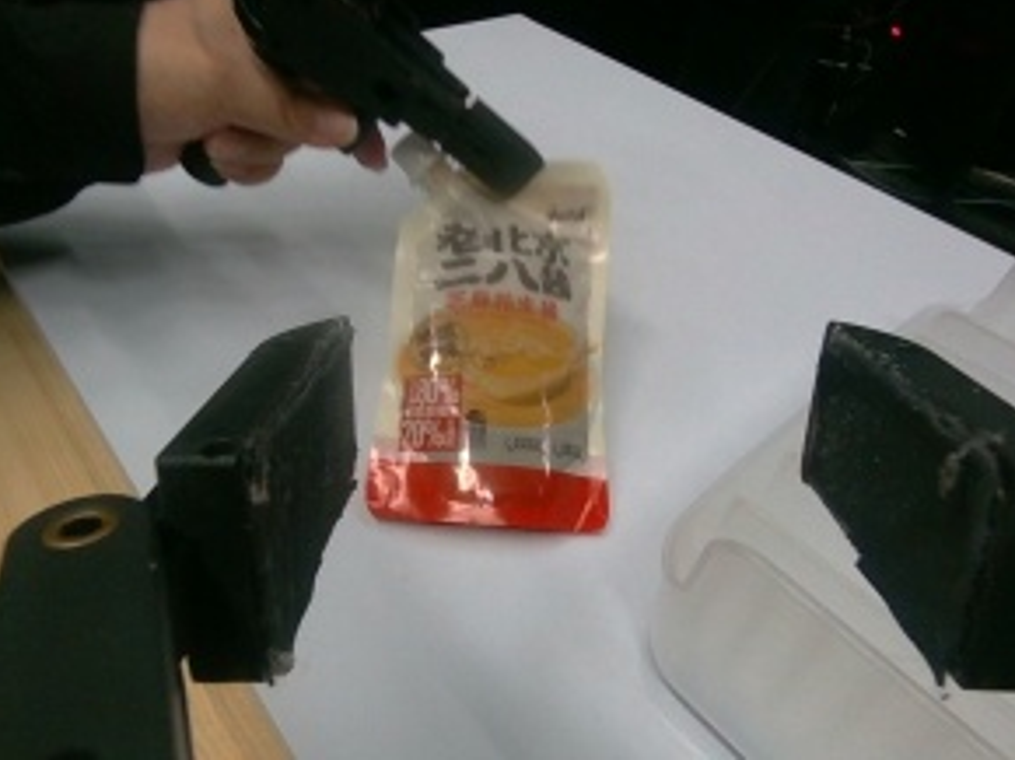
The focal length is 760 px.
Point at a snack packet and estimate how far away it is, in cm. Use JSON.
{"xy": [488, 436], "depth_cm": 29.2}
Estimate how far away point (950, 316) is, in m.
0.315
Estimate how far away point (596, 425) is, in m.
0.303
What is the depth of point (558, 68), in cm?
64.1
